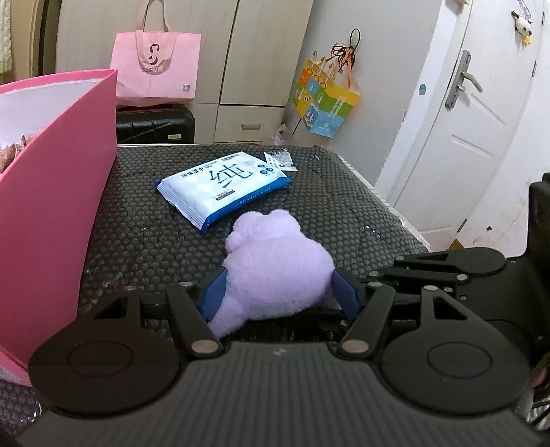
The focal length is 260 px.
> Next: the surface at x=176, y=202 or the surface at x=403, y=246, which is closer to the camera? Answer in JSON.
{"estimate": "surface at x=176, y=202"}
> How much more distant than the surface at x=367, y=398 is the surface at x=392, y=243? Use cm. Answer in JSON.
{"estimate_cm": 22.9}
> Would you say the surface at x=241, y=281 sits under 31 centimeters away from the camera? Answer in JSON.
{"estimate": true}
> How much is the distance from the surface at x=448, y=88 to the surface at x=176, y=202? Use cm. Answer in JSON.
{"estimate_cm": 83.6}
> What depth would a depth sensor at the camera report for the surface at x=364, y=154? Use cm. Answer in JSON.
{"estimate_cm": 80.5}
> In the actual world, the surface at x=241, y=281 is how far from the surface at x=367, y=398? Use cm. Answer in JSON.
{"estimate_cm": 11.1}
